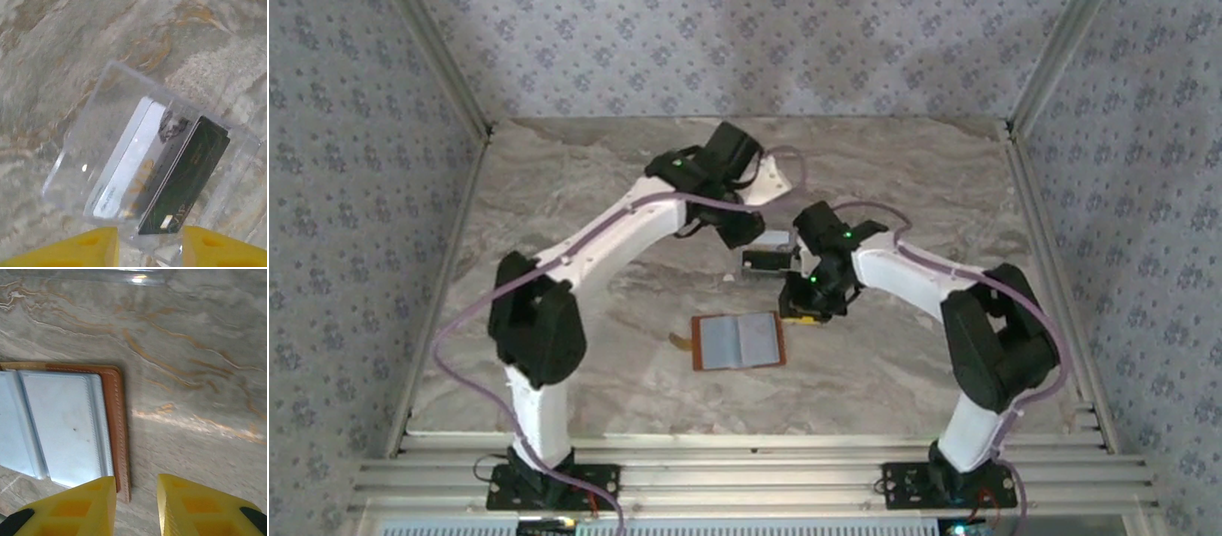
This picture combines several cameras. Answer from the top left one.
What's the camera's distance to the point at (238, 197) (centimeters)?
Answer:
23.5 cm
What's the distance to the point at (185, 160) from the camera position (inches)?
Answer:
7.8 in
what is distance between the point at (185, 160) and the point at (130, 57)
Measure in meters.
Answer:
0.105 m
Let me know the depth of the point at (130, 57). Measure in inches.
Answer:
10.0 in
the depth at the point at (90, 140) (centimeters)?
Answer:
26.2 cm
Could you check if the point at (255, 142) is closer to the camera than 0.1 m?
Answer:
no
